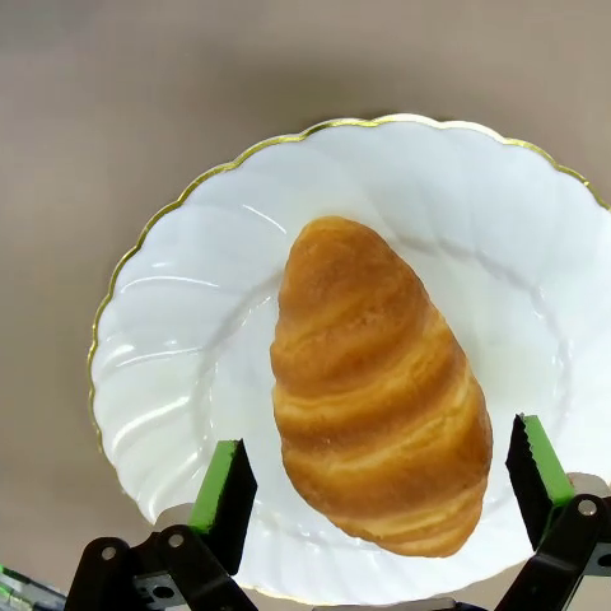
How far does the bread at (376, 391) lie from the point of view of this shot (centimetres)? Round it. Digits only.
12
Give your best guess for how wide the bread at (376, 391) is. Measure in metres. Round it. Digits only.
0.06
